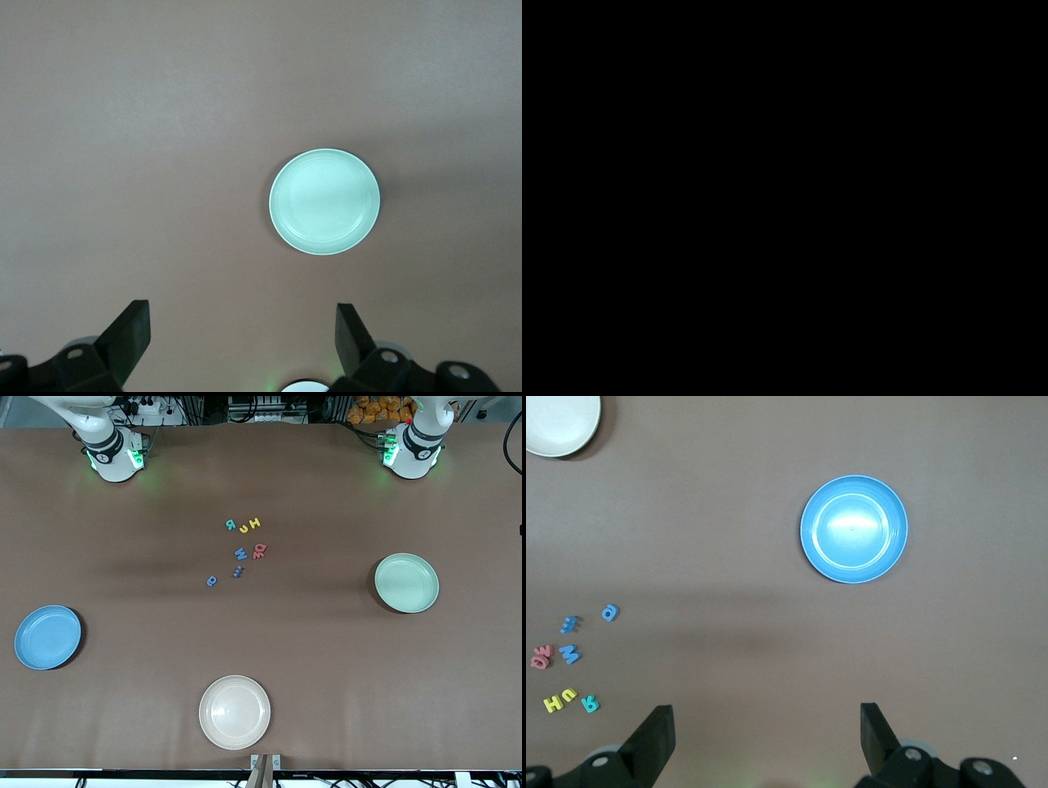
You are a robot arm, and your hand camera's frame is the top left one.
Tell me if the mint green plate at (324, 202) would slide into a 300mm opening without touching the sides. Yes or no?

Yes

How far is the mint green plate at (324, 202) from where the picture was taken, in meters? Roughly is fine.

In this image, the depth of the mint green plate at (324, 202) is roughly 0.59m.

